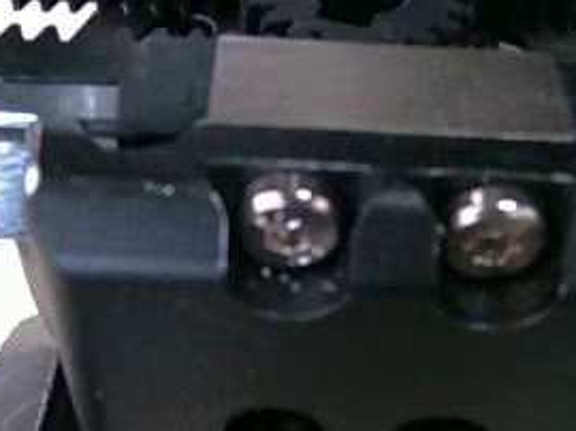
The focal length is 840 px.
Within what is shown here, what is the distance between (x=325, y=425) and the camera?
0.053 meters

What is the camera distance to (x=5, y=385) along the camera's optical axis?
0.068 metres

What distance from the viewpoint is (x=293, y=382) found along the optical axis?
51 millimetres

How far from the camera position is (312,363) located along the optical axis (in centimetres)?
5.0

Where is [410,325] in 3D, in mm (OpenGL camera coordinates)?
(7, -6, -49)

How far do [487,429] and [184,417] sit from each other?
0.063 feet

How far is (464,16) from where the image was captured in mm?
60

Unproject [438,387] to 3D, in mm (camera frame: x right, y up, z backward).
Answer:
(9, -11, -51)

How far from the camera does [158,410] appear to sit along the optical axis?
0.170 ft

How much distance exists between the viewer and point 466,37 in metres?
0.058

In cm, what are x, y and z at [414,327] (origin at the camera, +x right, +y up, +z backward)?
(0.7, -0.6, -4.9)

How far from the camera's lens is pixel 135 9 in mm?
69

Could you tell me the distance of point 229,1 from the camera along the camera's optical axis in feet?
0.235
